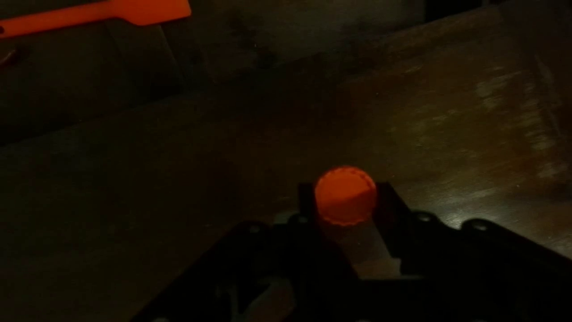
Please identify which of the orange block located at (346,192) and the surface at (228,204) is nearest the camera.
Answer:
orange block located at (346,192)
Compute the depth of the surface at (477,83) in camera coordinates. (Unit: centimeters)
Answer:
35
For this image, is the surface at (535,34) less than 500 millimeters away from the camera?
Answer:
yes
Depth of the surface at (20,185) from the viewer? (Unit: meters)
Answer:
0.35
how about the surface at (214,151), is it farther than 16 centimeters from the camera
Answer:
yes
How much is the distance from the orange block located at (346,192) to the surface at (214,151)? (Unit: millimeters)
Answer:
210
